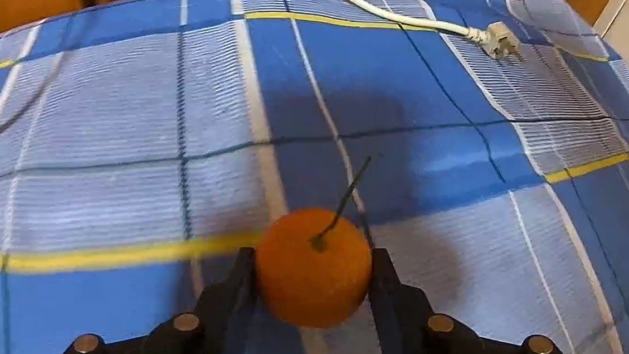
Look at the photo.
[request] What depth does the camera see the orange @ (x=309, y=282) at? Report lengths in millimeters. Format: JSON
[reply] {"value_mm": 95}
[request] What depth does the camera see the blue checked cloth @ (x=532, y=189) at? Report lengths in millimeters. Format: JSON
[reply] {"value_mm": 181}
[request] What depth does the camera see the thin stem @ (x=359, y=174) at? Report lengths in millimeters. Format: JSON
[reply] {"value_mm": 158}
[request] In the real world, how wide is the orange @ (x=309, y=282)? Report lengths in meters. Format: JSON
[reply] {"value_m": 0.036}
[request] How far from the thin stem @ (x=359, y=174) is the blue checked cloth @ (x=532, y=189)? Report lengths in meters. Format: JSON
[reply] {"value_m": 0.118}
